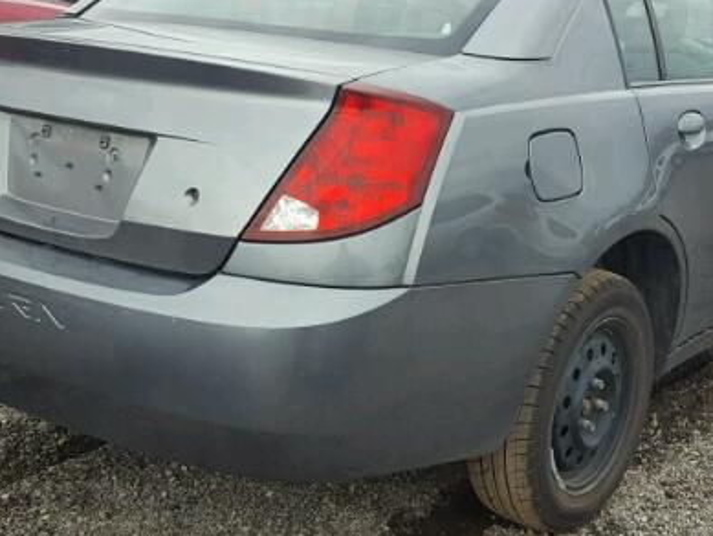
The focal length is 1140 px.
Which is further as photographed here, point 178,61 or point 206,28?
point 206,28

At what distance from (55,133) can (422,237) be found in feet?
2.71

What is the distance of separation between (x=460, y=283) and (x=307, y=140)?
0.41 m

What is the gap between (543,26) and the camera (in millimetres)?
2561

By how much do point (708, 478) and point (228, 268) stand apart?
1.66m

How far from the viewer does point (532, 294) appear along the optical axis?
94.1 inches

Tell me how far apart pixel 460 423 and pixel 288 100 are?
0.75 meters

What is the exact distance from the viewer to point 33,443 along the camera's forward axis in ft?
10.6

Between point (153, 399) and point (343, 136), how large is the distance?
617 millimetres

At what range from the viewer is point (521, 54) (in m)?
2.48

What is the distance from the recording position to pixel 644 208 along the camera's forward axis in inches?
106

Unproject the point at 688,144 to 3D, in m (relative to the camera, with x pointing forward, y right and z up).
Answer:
(2.89, 0.85, 0.32)

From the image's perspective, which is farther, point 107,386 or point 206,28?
point 206,28

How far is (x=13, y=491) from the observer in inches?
116

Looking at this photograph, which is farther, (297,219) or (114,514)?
(114,514)

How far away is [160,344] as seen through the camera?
2.17m

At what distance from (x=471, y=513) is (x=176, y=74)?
136 cm

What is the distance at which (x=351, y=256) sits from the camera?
2.14m

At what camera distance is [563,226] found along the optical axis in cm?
243

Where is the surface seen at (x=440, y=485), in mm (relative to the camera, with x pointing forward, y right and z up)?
(3072, 226, -577)

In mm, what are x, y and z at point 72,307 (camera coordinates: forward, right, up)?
(2260, -553, -76)
